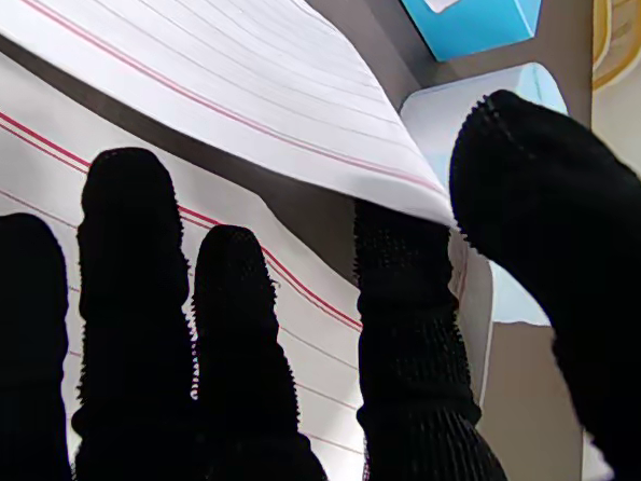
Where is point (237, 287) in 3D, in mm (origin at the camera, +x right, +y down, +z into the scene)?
(-18, 10, 123)

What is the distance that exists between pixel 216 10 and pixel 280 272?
103 millimetres

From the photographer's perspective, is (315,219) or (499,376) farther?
(499,376)

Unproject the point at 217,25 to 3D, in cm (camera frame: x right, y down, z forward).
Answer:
(-3.9, -8.1, 21.4)

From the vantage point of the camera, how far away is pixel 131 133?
7.13 inches

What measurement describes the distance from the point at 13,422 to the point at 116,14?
139mm

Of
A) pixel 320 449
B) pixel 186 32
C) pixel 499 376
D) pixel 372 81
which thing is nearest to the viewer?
pixel 186 32

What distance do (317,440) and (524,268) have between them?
0.618 feet

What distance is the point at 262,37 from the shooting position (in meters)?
0.234

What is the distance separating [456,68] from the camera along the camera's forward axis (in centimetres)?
38.4

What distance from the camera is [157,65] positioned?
190 mm

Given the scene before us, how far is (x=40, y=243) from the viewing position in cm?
9.5

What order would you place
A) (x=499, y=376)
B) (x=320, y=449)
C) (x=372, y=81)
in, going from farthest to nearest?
(x=499, y=376) → (x=372, y=81) → (x=320, y=449)

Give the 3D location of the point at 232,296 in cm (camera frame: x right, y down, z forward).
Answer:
(-1.8, 1.1, 12.1)

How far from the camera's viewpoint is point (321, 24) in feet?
0.877

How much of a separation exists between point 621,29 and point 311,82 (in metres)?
0.459

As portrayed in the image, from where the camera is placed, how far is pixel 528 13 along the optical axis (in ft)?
1.078

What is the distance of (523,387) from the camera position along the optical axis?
423 mm

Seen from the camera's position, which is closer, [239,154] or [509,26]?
[239,154]

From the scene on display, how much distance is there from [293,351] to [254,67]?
0.112 meters

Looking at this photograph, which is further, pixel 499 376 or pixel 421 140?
pixel 499 376

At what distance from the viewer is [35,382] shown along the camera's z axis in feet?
0.287
